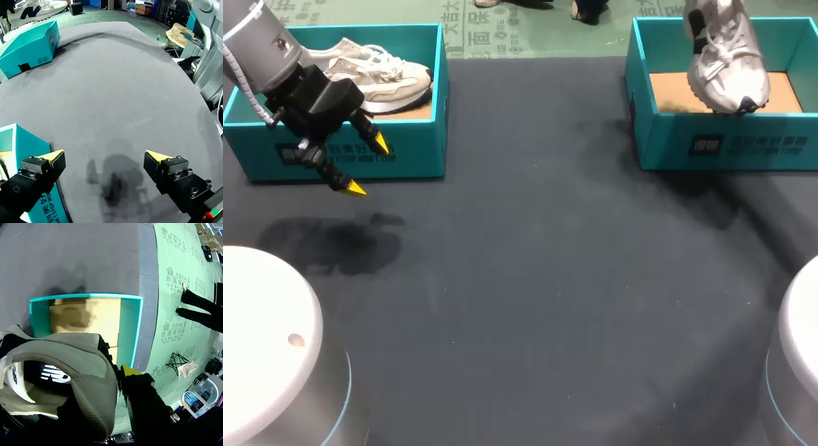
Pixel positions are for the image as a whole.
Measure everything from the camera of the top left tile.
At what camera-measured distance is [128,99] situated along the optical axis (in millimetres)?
340

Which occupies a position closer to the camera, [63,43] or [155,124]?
[155,124]

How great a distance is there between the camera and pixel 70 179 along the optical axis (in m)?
0.220

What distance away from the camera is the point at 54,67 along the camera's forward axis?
40.9 cm

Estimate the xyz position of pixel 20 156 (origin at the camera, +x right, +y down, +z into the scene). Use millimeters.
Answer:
(-148, 74, 124)

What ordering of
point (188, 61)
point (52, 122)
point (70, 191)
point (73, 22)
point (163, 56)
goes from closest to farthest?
point (70, 191)
point (52, 122)
point (163, 56)
point (188, 61)
point (73, 22)

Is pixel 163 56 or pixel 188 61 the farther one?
pixel 188 61

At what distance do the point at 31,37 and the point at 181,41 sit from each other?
237.5 cm

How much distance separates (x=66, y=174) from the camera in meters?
0.225

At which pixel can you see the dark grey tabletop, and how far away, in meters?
[119, 92], 0.351 meters

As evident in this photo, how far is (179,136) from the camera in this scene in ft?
0.932

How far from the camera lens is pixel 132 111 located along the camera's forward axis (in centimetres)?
31.9

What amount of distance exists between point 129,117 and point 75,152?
0.174m

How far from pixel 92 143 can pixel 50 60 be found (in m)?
0.433

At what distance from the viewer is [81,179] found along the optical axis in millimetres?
224

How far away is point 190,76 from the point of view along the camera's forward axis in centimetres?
77.3

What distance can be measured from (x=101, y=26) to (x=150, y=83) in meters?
0.687

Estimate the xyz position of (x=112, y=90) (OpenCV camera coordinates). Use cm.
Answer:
(0.3, -6.8, 35.4)
